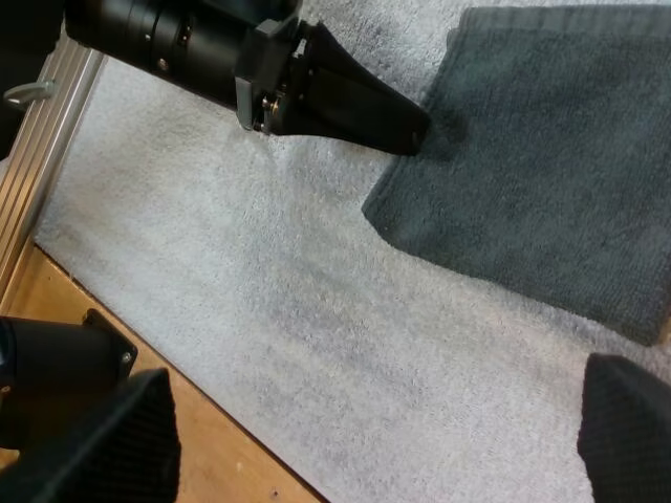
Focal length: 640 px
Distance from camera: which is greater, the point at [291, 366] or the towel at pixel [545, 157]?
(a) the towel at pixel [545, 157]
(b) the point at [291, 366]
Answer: b
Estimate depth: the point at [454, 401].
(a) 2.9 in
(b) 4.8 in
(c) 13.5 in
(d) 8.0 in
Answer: c
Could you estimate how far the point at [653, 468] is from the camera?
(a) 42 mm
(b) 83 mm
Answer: b
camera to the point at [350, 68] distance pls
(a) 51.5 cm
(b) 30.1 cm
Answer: b
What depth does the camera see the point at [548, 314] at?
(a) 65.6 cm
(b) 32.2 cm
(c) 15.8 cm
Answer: b
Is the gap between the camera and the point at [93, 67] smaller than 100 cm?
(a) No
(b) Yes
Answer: b
